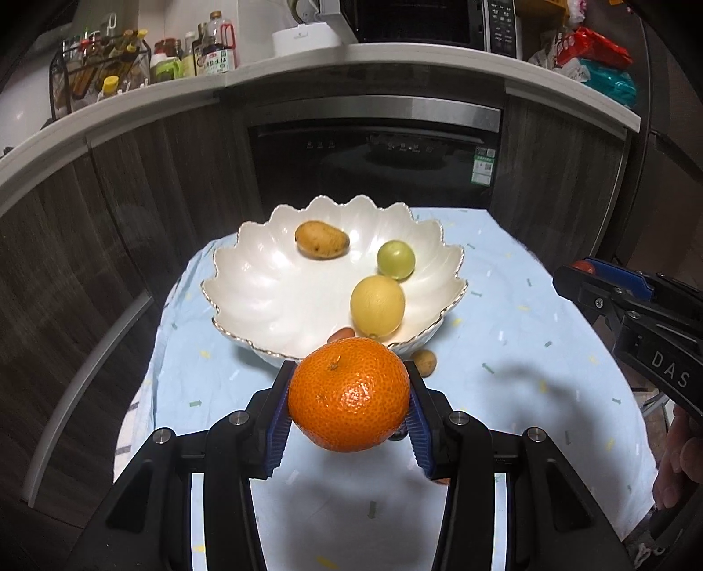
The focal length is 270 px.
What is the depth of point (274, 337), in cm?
26.8
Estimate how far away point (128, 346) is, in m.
0.402
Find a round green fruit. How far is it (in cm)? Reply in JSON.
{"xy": [395, 259], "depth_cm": 31.0}
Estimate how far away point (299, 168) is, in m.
0.597
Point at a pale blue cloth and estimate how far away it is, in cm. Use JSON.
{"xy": [505, 351], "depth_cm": 24.9}
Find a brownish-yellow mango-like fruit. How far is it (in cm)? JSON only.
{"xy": [321, 239], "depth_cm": 35.0}
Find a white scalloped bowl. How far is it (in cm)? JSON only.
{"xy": [263, 281], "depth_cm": 33.0}
